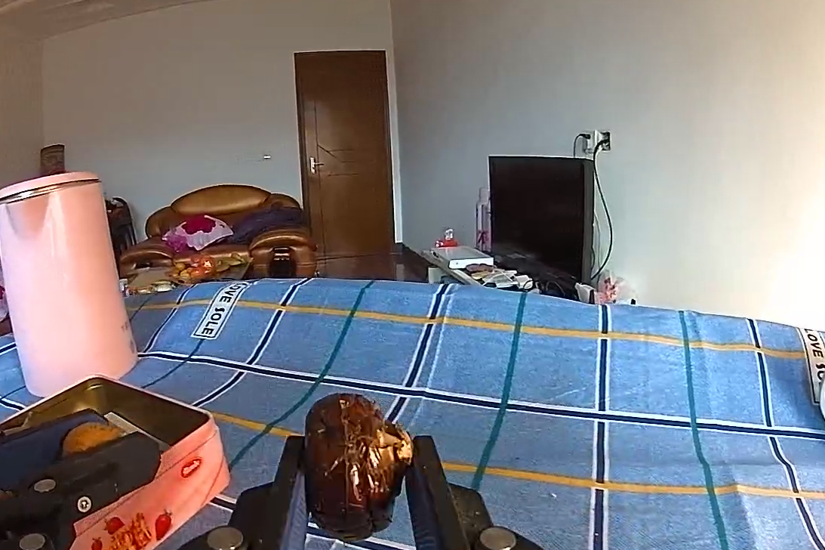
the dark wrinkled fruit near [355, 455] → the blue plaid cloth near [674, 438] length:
29.2 cm
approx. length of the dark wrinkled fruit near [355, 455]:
3.6 cm
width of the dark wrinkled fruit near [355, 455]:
2.4 cm
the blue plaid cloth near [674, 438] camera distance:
27.3 cm
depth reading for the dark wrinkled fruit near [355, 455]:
10.3 cm
